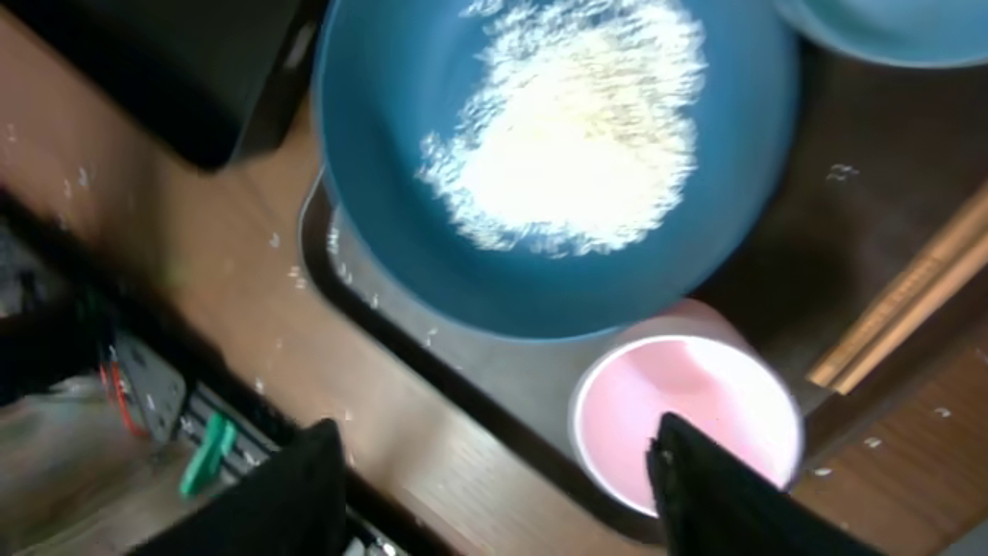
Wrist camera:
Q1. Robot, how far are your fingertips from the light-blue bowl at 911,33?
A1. 0.237 m

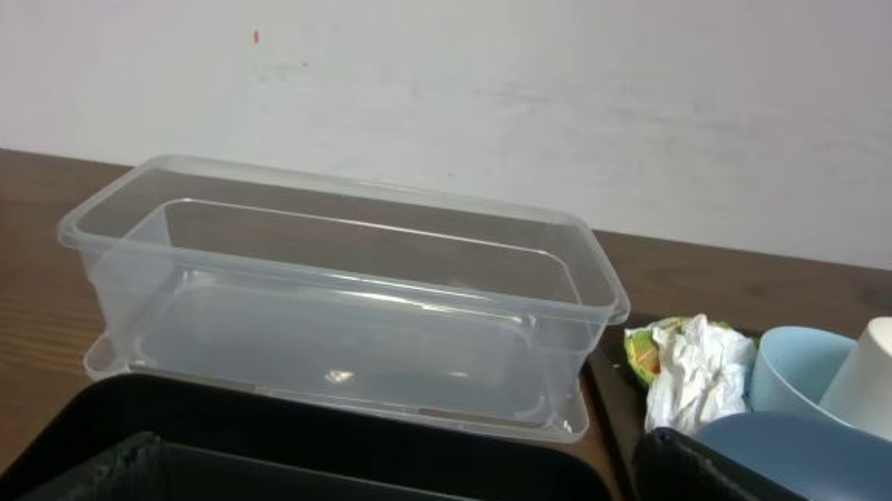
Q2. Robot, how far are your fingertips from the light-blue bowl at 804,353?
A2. 0.419 m

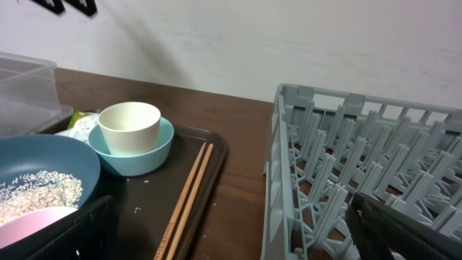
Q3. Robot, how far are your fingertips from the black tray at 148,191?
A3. 0.245 m

